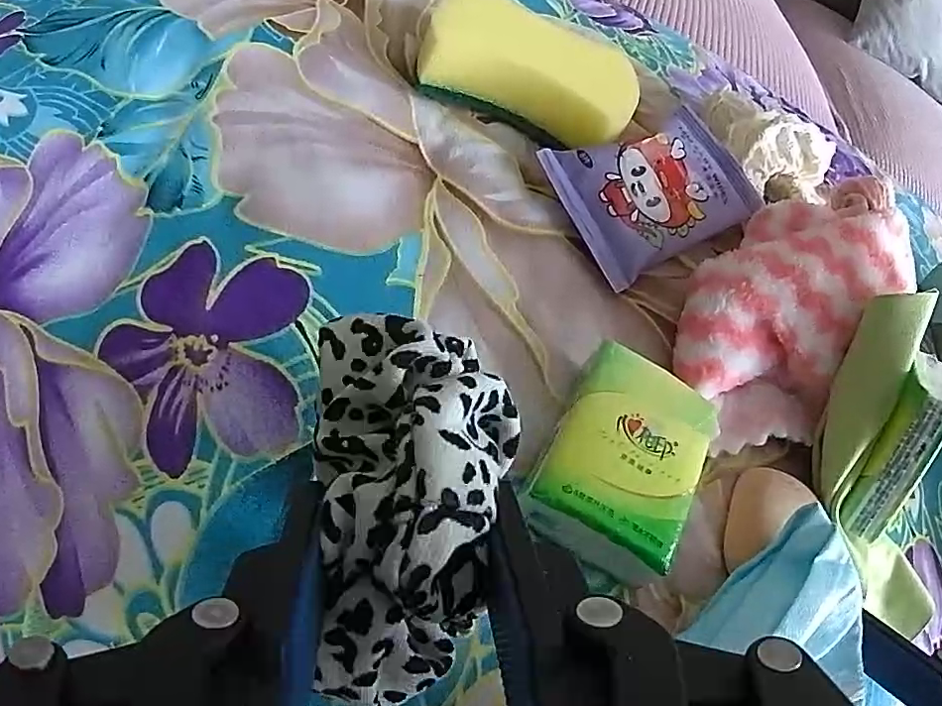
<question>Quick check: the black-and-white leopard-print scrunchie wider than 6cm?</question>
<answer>No.</answer>
